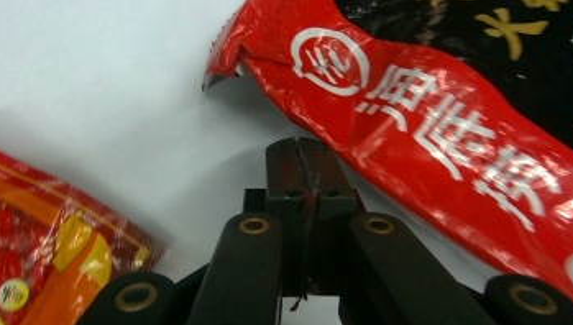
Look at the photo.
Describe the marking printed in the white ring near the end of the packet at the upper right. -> A stylised white character
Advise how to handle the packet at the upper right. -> Grip it gently by an edge so the flexible wrapper doesn't tear or burst.
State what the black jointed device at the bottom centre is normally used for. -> It is a gripper used for grasping and holding objects.
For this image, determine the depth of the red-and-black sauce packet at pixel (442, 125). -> 4.0 in
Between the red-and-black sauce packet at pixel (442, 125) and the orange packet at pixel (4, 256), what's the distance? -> 5.3 in
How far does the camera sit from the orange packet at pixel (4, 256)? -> 4.0 in
